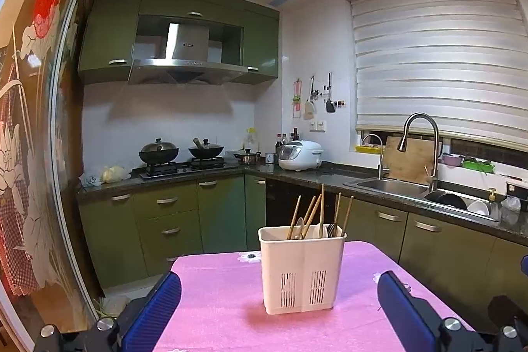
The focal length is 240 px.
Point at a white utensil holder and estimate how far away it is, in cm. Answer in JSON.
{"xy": [299, 271], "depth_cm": 39.1}
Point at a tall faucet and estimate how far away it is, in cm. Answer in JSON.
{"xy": [419, 115], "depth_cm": 105.7}
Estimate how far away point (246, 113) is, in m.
2.365
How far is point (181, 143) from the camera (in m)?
1.983
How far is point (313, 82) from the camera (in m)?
1.841
